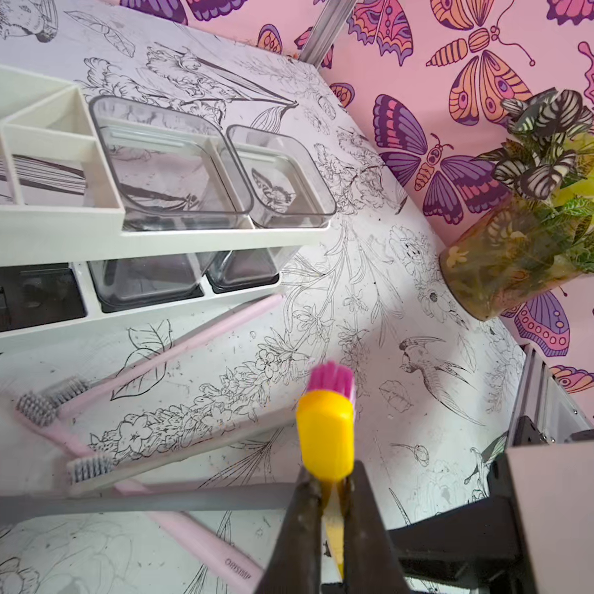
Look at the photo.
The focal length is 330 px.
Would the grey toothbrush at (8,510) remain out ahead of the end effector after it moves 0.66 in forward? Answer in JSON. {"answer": true}
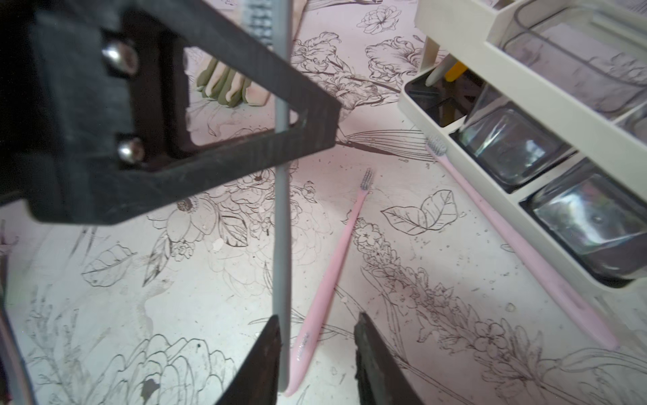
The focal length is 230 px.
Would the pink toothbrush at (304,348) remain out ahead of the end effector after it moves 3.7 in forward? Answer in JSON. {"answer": false}
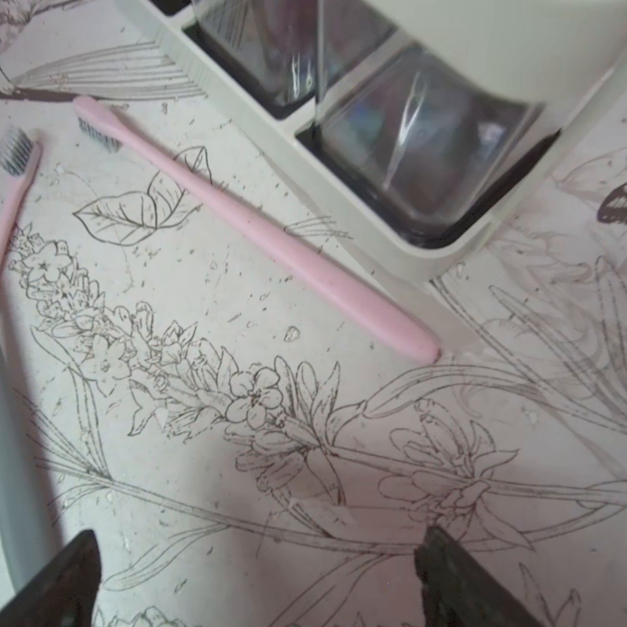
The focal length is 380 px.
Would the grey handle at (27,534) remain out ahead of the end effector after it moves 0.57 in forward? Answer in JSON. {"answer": true}
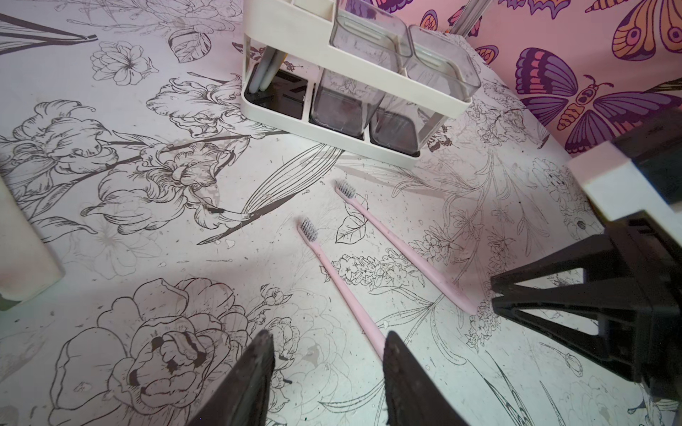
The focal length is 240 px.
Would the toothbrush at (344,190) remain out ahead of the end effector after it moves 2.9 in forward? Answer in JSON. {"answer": true}
